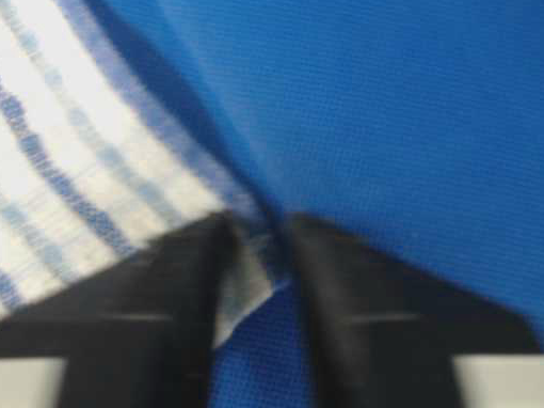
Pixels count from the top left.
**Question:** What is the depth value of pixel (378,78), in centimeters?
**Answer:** 17 cm

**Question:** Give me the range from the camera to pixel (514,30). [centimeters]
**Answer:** 17 cm

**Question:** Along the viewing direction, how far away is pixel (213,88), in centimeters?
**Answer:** 17 cm

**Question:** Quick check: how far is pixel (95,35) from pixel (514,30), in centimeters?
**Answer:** 11 cm

